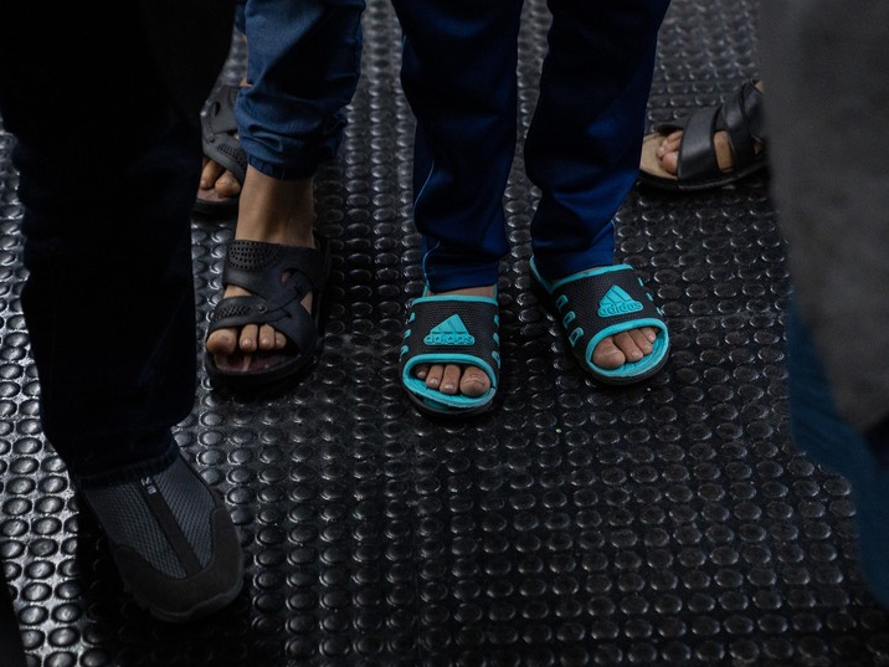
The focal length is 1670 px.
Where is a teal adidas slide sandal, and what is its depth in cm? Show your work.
Location: (606, 317)
Opposite edges: (533, 258), (661, 368)
Span in the image = √((661 − 533)² + (368 − 258)²) = 169 px
True span ≈ 16.3 cm
Depth = focal length × true span / span in the image = 1670 × 16.3 / 169 = 161.1 cm
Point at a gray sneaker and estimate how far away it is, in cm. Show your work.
Location: (170, 542)
Opposite edges: (123, 482), (222, 606)
Span in the image = √((222 − 123)² + (606 − 482)²) = 159 px
True span ≈ 13.5 cm
Depth = focal length × true span / span in the image = 1670 × 13.5 / 159 = 141.8 cm
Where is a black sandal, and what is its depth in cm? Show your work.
Location: (272, 306)
Opposite edges: (255, 385), (287, 245)
Span in the image = √((287 − 255)² + (385 − 245)²) = 144 px
True span ≈ 14.1 cm
Depth = focal length × true span / span in the image = 1670 × 14.1 / 144 = 163.5 cm
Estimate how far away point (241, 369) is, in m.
1.600
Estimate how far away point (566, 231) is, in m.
1.617
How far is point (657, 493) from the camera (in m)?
1.519
